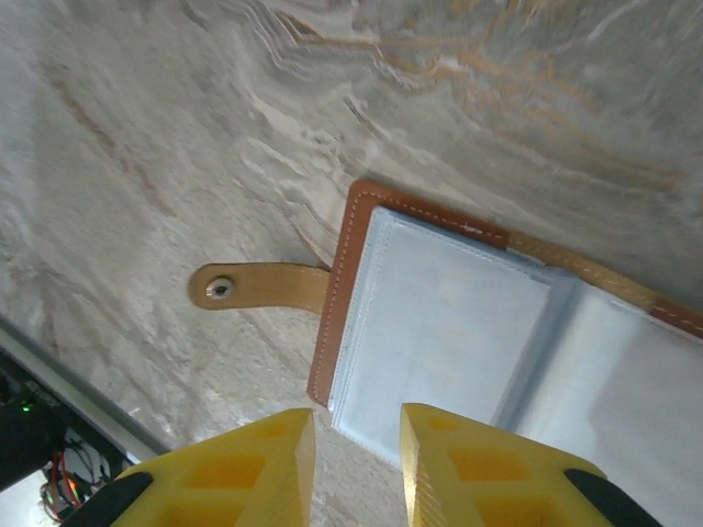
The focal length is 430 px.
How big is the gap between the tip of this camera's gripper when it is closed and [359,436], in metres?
0.088

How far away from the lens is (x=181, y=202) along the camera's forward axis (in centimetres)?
21.2

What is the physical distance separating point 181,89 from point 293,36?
66mm

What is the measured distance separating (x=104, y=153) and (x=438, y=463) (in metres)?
0.243

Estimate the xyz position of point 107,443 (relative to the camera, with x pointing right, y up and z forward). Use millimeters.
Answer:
(-193, -140, 333)

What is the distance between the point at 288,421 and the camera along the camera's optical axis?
0.271ft

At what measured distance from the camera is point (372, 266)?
0.513 feet

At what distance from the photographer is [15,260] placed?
328mm

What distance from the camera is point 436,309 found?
14.5cm

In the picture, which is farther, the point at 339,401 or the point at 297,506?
the point at 339,401

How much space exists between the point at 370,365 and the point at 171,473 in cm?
10.6

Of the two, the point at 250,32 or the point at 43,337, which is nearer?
the point at 250,32

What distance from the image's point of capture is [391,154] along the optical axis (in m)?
0.149

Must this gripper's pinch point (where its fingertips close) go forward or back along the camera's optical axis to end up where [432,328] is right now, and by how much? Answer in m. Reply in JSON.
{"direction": "forward", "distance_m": 0.054}

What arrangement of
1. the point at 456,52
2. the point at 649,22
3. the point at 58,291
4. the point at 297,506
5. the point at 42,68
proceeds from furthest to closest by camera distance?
the point at 58,291 > the point at 42,68 > the point at 456,52 > the point at 649,22 > the point at 297,506

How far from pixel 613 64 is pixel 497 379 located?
3.80 inches

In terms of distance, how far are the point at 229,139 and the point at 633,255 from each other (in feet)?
0.515

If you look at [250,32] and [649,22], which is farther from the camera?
[250,32]

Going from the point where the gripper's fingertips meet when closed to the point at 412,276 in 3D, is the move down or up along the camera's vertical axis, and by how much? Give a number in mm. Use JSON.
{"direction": "up", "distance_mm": 31}

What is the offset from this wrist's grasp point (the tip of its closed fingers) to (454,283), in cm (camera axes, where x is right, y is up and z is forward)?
(3.1, 2.9, 4.4)

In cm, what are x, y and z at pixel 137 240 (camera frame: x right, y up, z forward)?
(-12.1, 1.3, 24.0)

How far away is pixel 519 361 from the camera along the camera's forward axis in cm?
13.4

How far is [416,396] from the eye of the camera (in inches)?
6.20

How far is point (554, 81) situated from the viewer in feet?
0.390

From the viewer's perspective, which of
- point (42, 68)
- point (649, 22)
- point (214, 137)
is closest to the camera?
point (649, 22)

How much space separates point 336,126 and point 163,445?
0.251 m

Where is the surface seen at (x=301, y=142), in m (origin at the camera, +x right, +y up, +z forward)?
(-0.020, 0.048, 0.167)
